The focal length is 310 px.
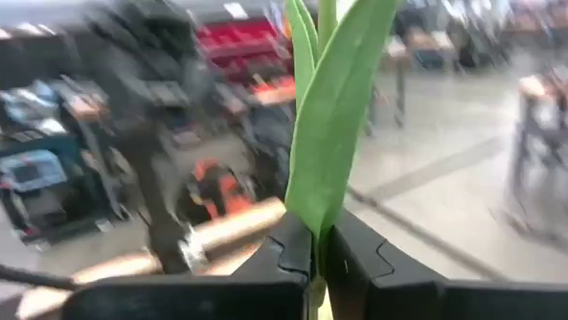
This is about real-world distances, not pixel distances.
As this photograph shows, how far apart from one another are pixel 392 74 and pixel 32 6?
4.77 metres

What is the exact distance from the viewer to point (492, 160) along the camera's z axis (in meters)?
3.06

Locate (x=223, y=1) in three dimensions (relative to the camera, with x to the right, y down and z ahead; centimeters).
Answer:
(-80.4, -211.6, 410.0)

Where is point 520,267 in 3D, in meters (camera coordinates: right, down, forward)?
(1.400, 0.638, 1.787)

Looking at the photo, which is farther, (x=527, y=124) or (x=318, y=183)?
(x=527, y=124)

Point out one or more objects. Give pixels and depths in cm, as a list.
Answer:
- long leaf (331, 117): 8.0 cm

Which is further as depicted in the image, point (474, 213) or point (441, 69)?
point (441, 69)

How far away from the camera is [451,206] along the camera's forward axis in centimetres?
244.3

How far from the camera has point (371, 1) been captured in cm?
7.1

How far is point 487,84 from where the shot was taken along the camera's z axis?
5.47m

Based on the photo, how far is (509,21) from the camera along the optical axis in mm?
5039

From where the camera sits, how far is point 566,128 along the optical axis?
2.23 meters

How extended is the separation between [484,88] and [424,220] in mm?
4299

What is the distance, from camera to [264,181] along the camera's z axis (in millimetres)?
2653

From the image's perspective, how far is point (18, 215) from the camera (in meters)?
2.39

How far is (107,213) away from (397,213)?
248.4cm

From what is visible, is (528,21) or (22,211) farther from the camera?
(528,21)

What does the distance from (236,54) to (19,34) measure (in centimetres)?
249.4
